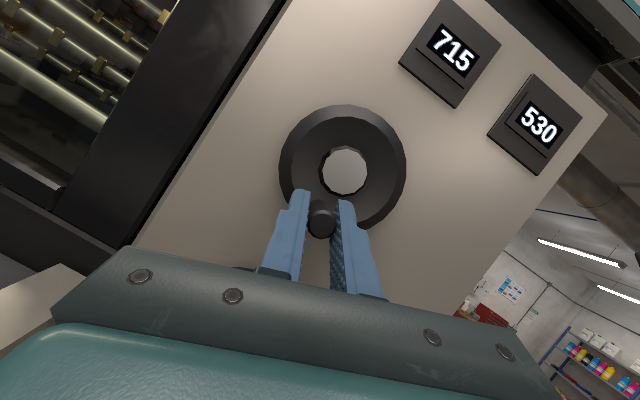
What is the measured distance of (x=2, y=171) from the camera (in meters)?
0.18

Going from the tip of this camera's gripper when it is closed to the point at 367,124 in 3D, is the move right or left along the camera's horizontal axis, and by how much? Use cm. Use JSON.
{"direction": "right", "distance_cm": 3.1}

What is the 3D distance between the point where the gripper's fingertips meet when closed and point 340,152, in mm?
40

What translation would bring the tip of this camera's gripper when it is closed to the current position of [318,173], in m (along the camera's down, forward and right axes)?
(-0.023, 0.013, -0.001)

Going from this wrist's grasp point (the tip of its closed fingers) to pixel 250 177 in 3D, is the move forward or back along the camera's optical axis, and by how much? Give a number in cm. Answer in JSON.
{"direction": "forward", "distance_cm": 3.9}

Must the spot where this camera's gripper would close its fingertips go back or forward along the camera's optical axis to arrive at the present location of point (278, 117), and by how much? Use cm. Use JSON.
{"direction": "forward", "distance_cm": 3.4}

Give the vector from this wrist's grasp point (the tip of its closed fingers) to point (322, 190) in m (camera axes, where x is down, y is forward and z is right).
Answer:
(-0.012, 0.014, 0.002)

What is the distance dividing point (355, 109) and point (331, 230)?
0.279 feet

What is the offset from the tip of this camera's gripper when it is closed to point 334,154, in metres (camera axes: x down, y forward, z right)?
(-0.035, 0.007, 0.009)

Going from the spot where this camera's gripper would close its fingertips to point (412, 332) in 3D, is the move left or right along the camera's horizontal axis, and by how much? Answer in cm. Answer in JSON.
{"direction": "right", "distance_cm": 2.3}

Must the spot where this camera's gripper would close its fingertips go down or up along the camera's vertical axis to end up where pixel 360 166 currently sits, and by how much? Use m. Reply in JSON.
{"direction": "up", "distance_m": 0.028}

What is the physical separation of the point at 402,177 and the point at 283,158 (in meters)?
0.08

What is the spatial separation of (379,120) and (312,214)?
8.3 centimetres

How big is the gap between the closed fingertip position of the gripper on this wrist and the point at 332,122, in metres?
0.06

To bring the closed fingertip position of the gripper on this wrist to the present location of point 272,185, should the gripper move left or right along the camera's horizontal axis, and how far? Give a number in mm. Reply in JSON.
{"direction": "left", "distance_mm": 39}

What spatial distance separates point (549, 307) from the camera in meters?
5.81

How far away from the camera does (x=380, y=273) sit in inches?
8.30

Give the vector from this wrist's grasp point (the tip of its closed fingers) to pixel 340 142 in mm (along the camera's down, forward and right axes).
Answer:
(-44, 11, 14)

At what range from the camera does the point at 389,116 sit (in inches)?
7.60

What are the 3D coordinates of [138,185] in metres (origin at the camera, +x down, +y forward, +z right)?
(-0.012, 0.191, -0.145)
